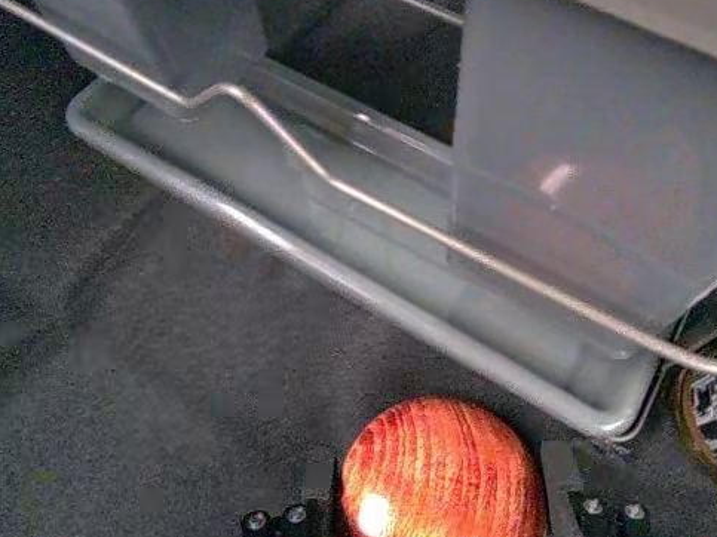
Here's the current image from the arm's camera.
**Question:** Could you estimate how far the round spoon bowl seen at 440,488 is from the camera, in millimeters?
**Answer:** 145

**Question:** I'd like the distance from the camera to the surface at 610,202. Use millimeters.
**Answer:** 102

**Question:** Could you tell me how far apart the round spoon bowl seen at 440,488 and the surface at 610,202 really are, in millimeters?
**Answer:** 83

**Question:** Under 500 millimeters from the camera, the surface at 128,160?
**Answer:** yes

